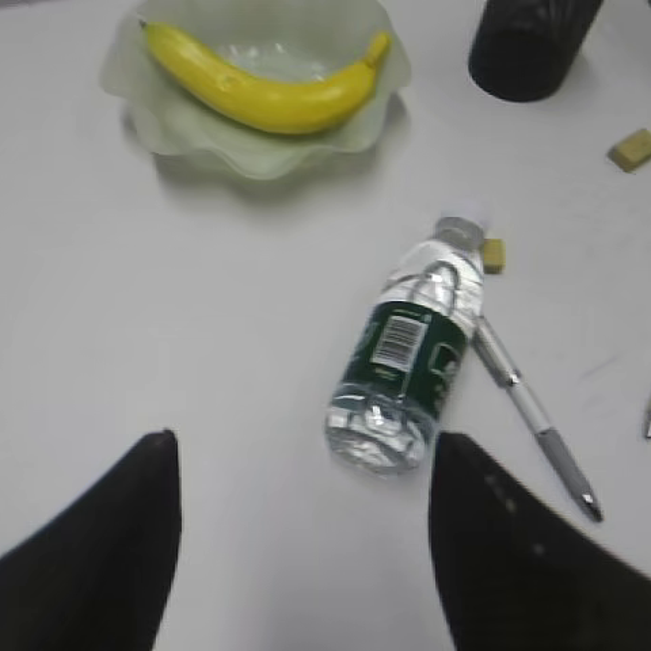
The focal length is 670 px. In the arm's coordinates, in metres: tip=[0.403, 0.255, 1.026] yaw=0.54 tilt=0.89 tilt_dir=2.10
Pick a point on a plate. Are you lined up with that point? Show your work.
Plate: pixel (257, 134)
Spot straight below the gripper: (286, 617)
Offset right in the picture ≈ -0.024 m
Offset up in the picture ≈ 0.329 m
Picture right, in the arm's axes = (cos(yaw), sin(yaw)) = (cos(0.54), sin(0.54)) = (0.858, 0.514)
Picture up, in the arm's axes = (-sin(yaw), cos(yaw)) = (-0.514, 0.858)
Move = offset right * picture right + offset up * picture up = -0.024 * (0.858, 0.514) + 0.329 * (-0.514, 0.858) = (-0.190, 0.270) m
Target = tip + move = (0.403, 0.255) + (-0.190, 0.270) = (0.213, 0.525) m
Length of the move = sqrt((-0.190)^2 + 0.270^2) = 0.330 m
Lined up (within 0.02 m)? 0.330 >= 0.02, so no
